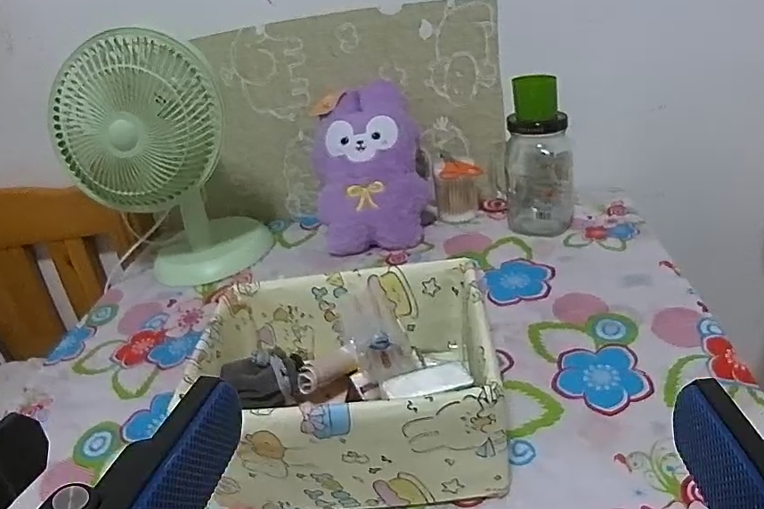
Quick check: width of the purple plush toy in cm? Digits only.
12.5
